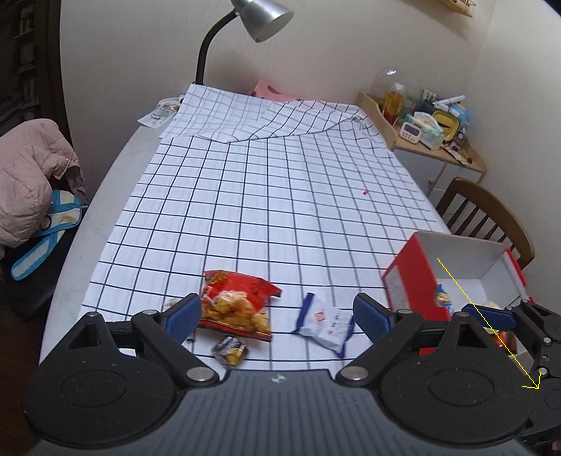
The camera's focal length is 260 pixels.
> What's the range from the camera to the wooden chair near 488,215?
It's about 750 millimetres away.
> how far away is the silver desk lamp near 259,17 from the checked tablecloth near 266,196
Around 476 millimetres.
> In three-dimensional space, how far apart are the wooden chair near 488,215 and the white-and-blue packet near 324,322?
About 866 millimetres.
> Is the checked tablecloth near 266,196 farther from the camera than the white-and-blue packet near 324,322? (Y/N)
Y
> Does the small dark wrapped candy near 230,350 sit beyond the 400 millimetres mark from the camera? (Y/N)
N
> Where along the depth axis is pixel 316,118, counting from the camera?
Around 785 millimetres.
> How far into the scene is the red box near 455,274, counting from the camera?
The red box near 455,274 sits about 424 millimetres away.
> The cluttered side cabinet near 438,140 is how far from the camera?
I'd estimate 819 millimetres.
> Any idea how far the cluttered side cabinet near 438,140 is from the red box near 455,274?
Looks like 643 millimetres.
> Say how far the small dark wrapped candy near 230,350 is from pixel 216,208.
About 261 millimetres.
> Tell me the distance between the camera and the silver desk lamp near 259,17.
Roughly 497 millimetres.
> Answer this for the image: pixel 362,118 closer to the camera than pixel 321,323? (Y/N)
N
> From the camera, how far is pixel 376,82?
About 838 millimetres.
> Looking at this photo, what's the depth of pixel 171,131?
Looks like 611 millimetres.
